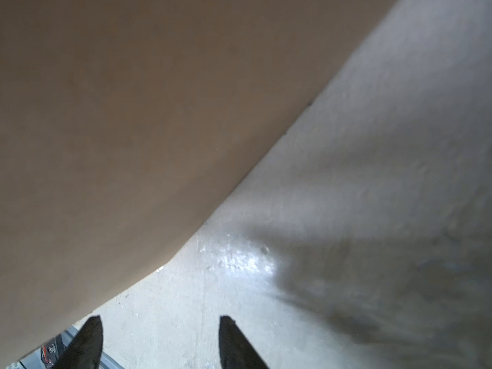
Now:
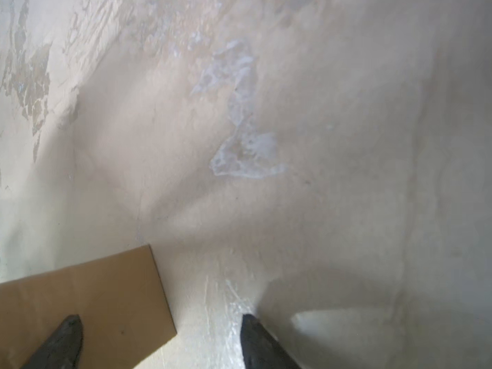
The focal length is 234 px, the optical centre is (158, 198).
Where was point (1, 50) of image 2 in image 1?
out of view
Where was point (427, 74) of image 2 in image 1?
out of view
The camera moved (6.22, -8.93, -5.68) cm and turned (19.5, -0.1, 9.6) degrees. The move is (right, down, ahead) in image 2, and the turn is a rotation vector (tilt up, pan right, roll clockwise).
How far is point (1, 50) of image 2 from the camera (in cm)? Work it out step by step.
In image 1: out of view, so can't triangulate
Estimated depth ≈ 35.0 cm
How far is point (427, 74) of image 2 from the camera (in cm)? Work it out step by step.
In image 1: out of view, so can't triangulate
Estimated depth ≈ 6.7 cm
